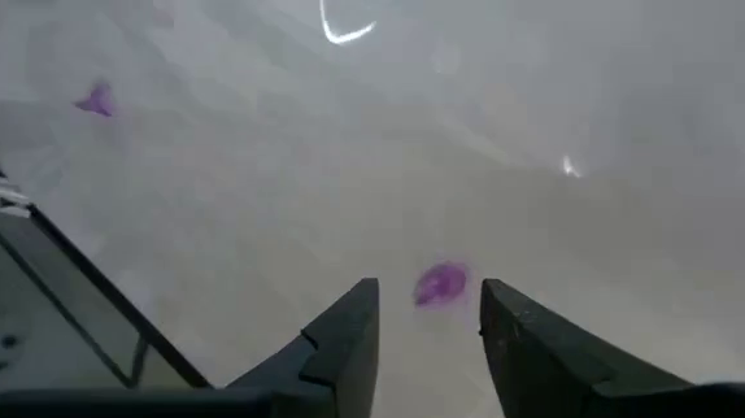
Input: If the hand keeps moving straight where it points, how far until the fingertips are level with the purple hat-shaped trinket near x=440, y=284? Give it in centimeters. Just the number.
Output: 5.5
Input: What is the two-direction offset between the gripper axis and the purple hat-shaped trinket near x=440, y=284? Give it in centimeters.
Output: 0.5 to the right, 2.3 down
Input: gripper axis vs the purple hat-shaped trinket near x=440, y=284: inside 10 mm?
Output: no
